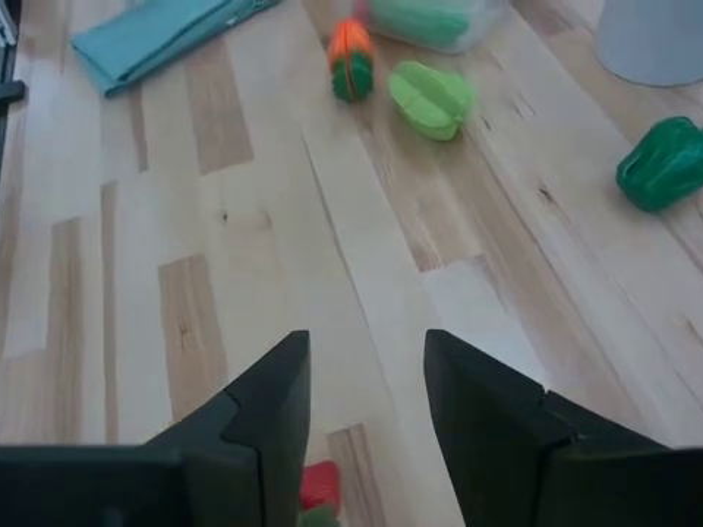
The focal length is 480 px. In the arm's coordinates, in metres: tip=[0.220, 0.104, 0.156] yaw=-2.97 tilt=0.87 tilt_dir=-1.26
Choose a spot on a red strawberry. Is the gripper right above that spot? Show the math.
Red strawberry: pixel (320, 491)
Where the gripper would land: (395, 452)
Offset right in the picture ≈ -0.037 m
Offset up in the picture ≈ -0.021 m
Picture right, in the arm's axes = (cos(yaw), sin(yaw)) = (cos(-2.97), sin(-2.97)) = (-0.985, -0.171)
Picture up, in the arm's axes = (-sin(yaw), cos(yaw)) = (0.171, -0.985)
Move = offset right * picture right + offset up * picture up = -0.037 * (-0.985, -0.171) + (-0.021) * (0.171, -0.985) = (0.033, 0.027) m
Goal = tip + move = (0.220, 0.104) + (0.033, 0.027) = (0.253, 0.131) m
Distance to move = sqrt(0.033^2 + 0.027^2) = 0.043 m
Lined up (within 0.02 m)? 0.043 >= 0.02, so no
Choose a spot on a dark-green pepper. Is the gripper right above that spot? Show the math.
Dark-green pepper: pixel (675, 161)
Where the gripper would land: (395, 452)
Offset right in the picture ≈ 0.179 m
Offset up in the picture ≈ 0.155 m
Picture right, in the arm's axes = (cos(yaw), sin(yaw)) = (cos(-2.97), sin(-2.97)) = (-0.985, -0.171)
Picture up, in the arm's axes = (-sin(yaw), cos(yaw)) = (0.171, -0.985)
Move = offset right * picture right + offset up * picture up = 0.179 * (-0.985, -0.171) + 0.155 * (0.171, -0.985) = (-0.150, -0.183) m
Goal = tip + move = (0.220, 0.104) + (-0.150, -0.183) = (0.070, -0.079) m
Distance to move = sqrt((-0.150)^2 + (-0.183)^2) = 0.237 m
Lined up (within 0.02 m)? 0.237 >= 0.02, so no
